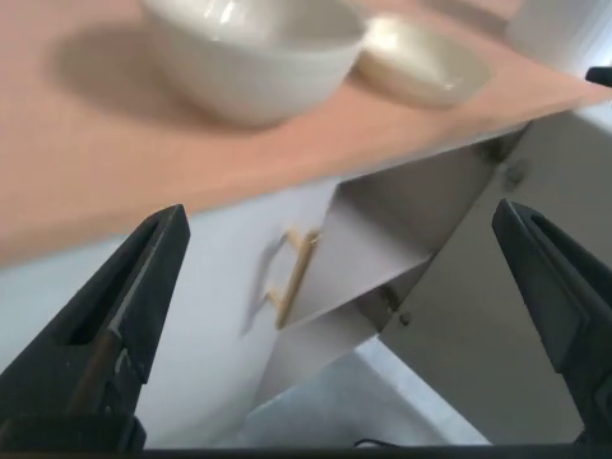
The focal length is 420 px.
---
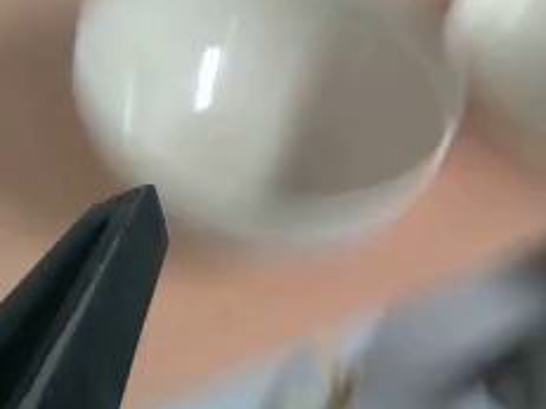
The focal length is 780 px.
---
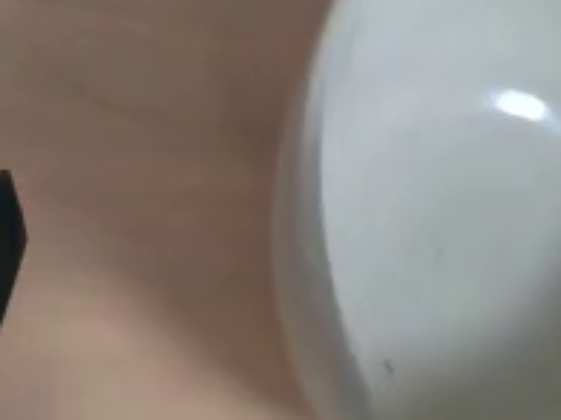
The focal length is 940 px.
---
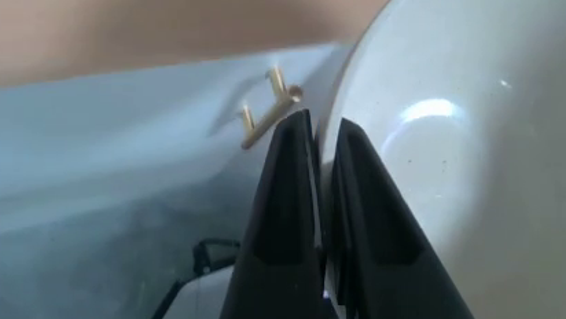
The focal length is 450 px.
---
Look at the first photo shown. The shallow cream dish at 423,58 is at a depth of 44.4 cm.
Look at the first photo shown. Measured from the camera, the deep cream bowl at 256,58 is 21.7 cm away.
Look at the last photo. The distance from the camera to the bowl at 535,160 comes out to 18.0 cm.
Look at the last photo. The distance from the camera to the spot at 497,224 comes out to 18.4 cm.
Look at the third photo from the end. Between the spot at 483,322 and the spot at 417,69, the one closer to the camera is the spot at 417,69.
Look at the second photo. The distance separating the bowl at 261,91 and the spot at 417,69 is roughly 6.9 cm.
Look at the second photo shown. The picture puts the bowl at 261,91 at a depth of 34.2 cm.
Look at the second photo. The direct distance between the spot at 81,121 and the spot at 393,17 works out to 14.0 cm.
